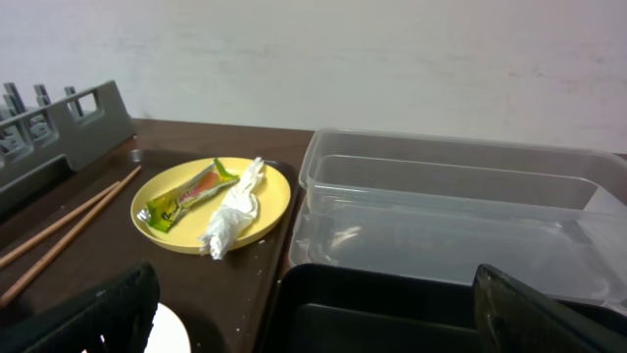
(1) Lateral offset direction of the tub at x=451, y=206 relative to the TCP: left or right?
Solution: right
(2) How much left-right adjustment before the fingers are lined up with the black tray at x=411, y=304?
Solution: 0.082 metres to the right
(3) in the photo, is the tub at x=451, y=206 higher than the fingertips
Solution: yes
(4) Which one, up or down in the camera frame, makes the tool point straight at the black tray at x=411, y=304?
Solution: down
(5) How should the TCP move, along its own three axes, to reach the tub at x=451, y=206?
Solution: 0.149 metres to the right; 0.100 metres down; 0.224 metres forward
